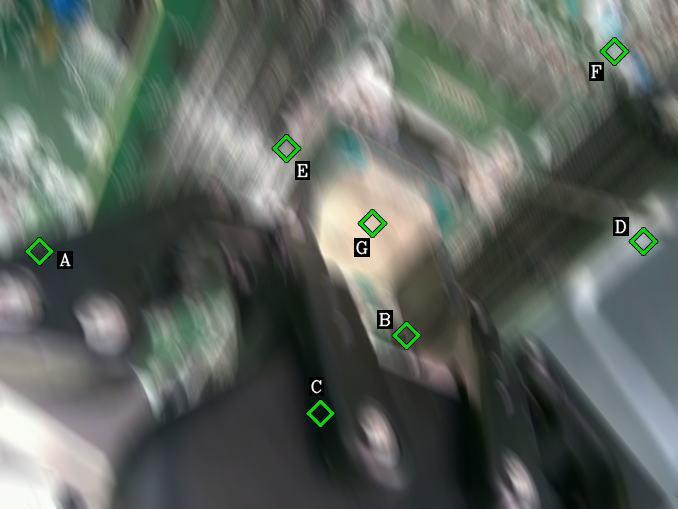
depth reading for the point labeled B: 5 inches
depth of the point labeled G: 6 inches
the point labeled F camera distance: 5 inches
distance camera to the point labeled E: 6 inches
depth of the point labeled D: 6 inches
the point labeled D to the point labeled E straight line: 6 inches
